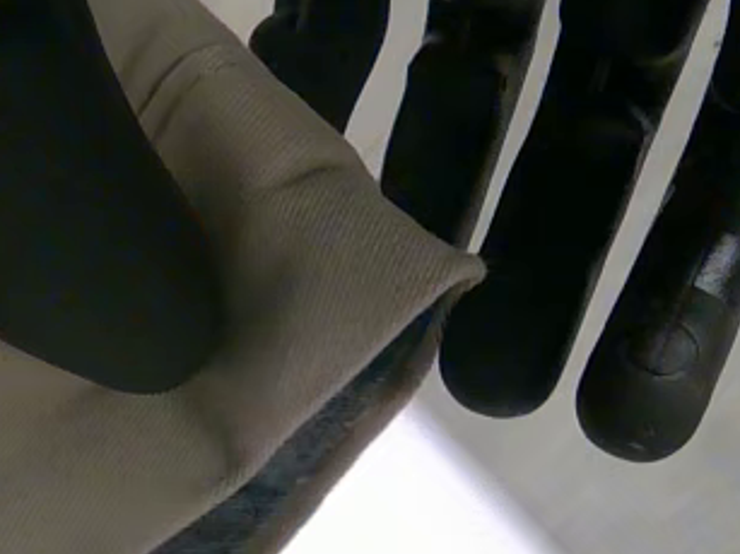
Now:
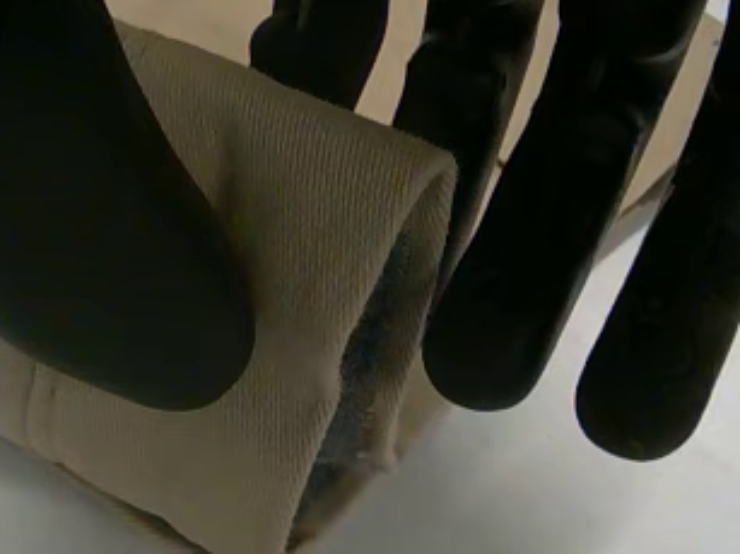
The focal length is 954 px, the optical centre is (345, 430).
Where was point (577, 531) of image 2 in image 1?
out of view
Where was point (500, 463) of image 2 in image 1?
out of view
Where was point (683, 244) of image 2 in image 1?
on the gripper
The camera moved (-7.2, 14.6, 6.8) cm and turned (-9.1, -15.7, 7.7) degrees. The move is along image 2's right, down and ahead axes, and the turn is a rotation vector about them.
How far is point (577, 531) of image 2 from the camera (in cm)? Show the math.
In image 1: out of view, so can't triangulate
Depth ≈ 20.1 cm
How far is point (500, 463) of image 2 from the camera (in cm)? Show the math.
In image 1: out of view, so can't triangulate
Depth ≈ 20.5 cm
